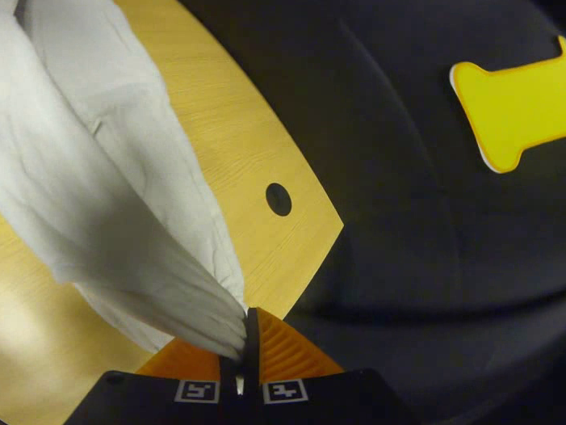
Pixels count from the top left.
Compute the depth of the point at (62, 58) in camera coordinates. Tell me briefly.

Depth: 158 mm.

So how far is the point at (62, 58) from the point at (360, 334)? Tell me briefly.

676 mm

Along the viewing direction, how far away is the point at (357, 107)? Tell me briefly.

329 mm from the camera.

